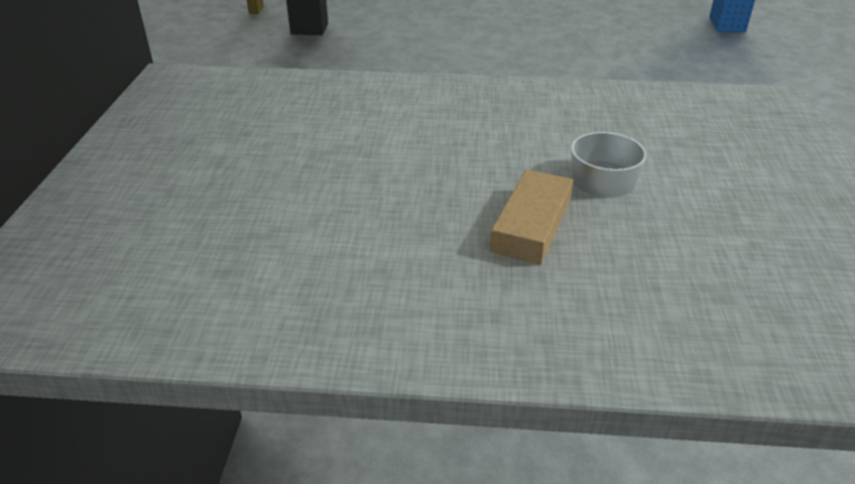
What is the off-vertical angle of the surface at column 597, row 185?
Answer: ~8°
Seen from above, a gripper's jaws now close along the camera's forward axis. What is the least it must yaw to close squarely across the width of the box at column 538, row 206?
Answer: ~68°
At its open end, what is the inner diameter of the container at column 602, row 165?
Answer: ~6.8 centimeters
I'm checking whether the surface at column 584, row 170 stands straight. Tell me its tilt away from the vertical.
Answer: ~6°
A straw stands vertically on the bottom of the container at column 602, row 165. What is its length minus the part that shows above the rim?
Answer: ~3.1 centimeters
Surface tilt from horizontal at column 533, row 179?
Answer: ~0°
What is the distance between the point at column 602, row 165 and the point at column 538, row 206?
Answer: ~13.2 centimeters
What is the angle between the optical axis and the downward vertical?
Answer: ~52°
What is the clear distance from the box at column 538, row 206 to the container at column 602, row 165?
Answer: ~1.9 centimeters
